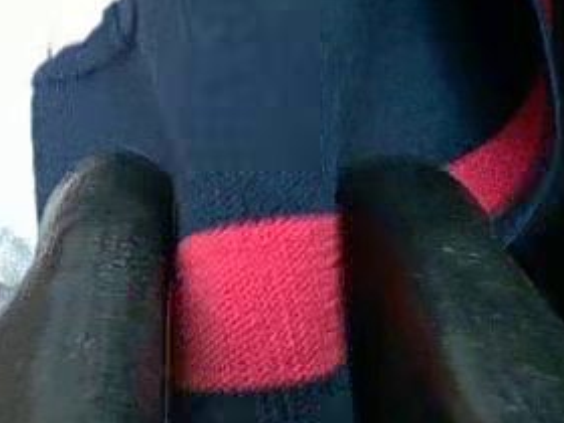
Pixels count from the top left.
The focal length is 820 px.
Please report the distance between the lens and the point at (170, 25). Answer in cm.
about 8.3 cm

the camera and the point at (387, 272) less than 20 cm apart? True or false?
true

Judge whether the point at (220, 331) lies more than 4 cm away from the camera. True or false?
true

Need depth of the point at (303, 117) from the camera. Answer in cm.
about 7.9 cm

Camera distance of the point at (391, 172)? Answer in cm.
about 8.6 cm

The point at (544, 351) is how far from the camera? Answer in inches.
about 2.6 in

